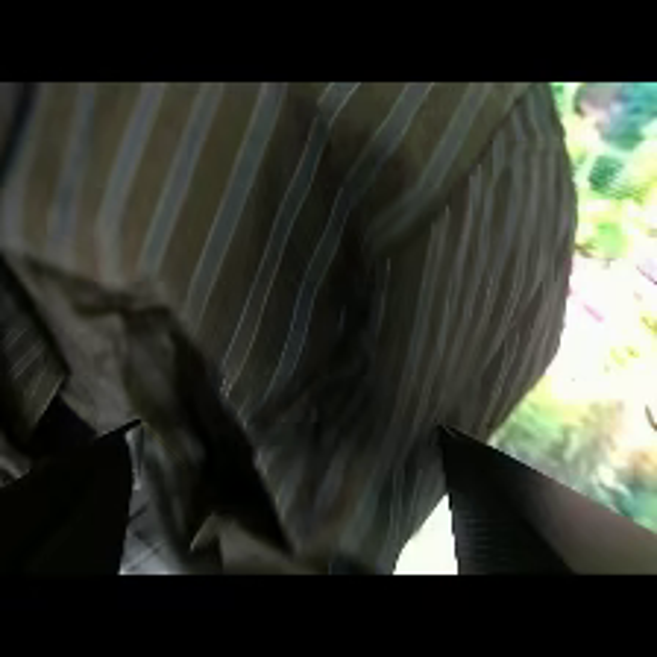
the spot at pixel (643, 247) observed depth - 18.7 cm
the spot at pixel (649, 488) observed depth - 20.1 cm
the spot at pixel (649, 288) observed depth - 18.8 cm
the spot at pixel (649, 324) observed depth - 19.0 cm
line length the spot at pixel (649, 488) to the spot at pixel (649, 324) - 5.0 cm
